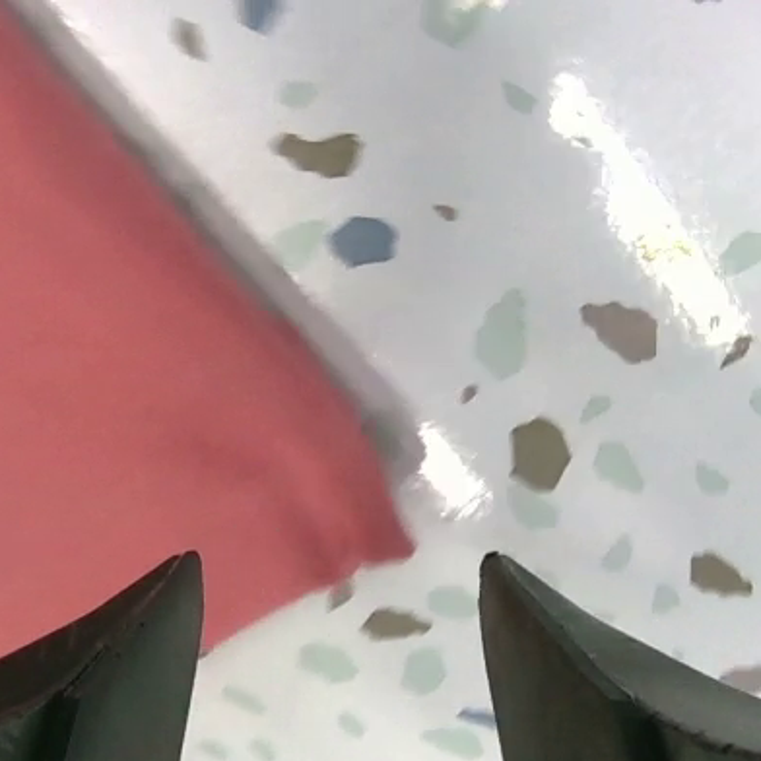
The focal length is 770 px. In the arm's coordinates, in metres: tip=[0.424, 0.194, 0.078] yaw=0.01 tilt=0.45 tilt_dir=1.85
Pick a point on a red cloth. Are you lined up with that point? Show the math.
Red cloth: pixel (0, 393)
Spot straight below the gripper: (367, 455)
Offset right in the image ≈ -0.094 m
Offset up in the image ≈ 0.017 m
Image right, in the arm's axes = (cos(yaw), sin(yaw)) = (cos(0.01), sin(0.01)) = (1.000, 0.010)
Image up, in the arm's axes = (-sin(yaw), cos(yaw)) = (-0.010, 1.000)
Move = offset right × image right + offset up × image up = -0.094 × (1.000, 0.010) + 0.017 × (-0.010, 1.000) = (-0.094, 0.016) m
New position = tip + move = (0.424, 0.194) + (-0.094, 0.016) = (0.330, 0.210) m
Distance to move = √((-0.094)² + 0.016²) = 0.095 m
Lined up (within 0.02 m)? 0.095 ≥ 0.02, so no
